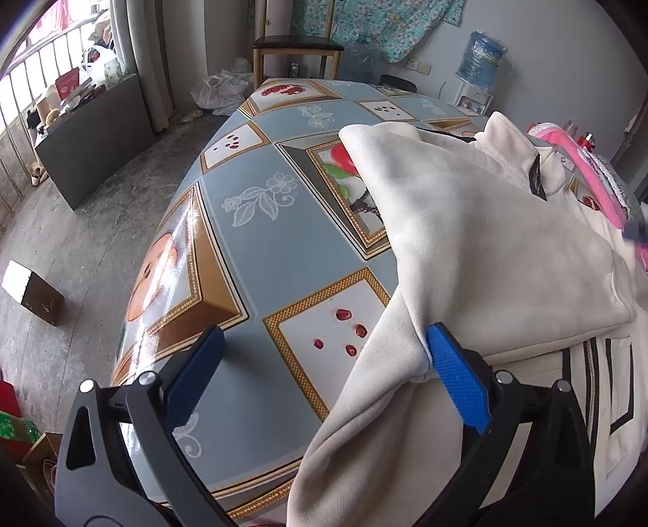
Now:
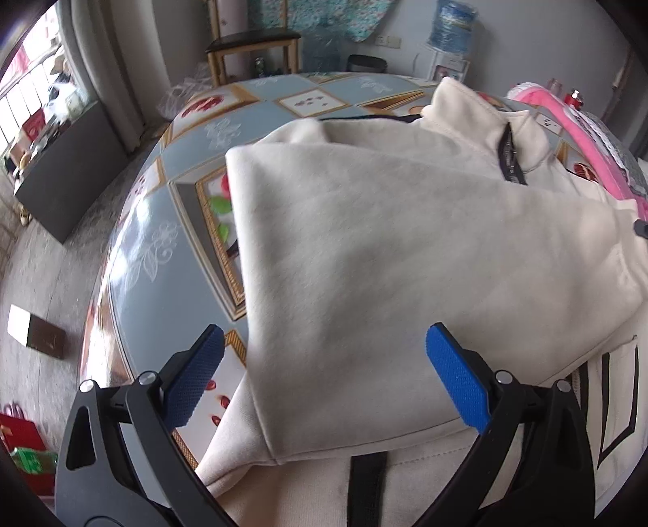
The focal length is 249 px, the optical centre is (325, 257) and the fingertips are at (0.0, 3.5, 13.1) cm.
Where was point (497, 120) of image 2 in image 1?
[531, 151]
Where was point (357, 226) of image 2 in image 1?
[465, 199]
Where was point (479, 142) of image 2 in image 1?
[516, 166]
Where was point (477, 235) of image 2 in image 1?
[522, 232]
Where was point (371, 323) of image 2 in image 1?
[478, 271]
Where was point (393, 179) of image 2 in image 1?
[473, 178]
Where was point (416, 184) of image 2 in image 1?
[485, 186]
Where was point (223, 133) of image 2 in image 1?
[318, 116]
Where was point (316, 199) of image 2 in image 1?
[432, 175]
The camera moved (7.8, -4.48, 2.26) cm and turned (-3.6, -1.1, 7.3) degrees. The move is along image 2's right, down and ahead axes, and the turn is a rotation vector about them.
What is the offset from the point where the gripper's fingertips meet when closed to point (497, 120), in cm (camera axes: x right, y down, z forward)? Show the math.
In image 1: (531, 151)
Lens distortion: too large to triangulate
Depth by eye ≈ 17.9 cm
Right of the camera ≈ 17.4 cm
Down from the camera ≈ -13.9 cm
From the fingertips = (right, down, depth) - fingertips = (17.4, -13.9, 17.9) - (0.0, 3.5, 13.1) = (17.4, -17.4, 4.8) cm
Between the fingers? no
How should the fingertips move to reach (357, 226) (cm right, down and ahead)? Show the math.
In image 1: (465, 199)
Lens distortion: too large to triangulate
Depth by eye ≈ 14.1 cm
Right of the camera = (x - centre x) * depth / focal length = (357 - 325) * 14.1 / 249 = 1.8 cm
Down from the camera = (y - centre y) * depth / focal length = (226 - 257) * 14.1 / 249 = -1.8 cm
From the fingertips = (right, down, depth) - fingertips = (1.8, -1.8, 14.1) - (0.0, 3.5, 13.1) = (1.8, -5.3, 1.0) cm
Between the fingers? no
